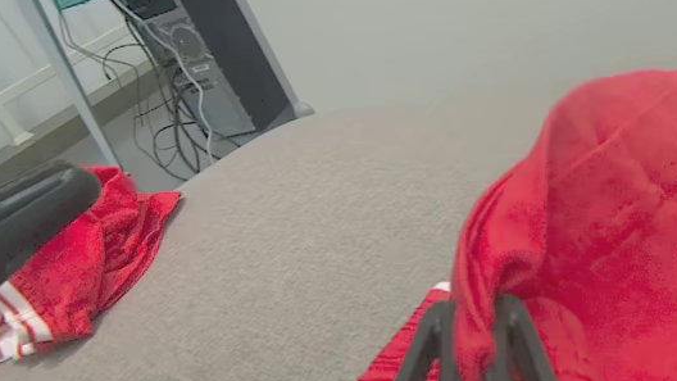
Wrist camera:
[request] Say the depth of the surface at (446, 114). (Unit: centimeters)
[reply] Approximately 48.1 centimeters.
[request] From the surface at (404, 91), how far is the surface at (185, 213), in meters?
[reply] That's roughly 0.481 meters.
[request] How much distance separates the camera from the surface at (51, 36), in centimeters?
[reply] Close to 183.3 centimeters.
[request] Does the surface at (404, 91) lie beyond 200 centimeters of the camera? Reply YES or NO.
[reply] NO
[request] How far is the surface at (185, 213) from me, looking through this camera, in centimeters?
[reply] The depth is 51.6 centimeters.
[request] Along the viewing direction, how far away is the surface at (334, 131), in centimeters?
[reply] It's 55.7 centimeters away.
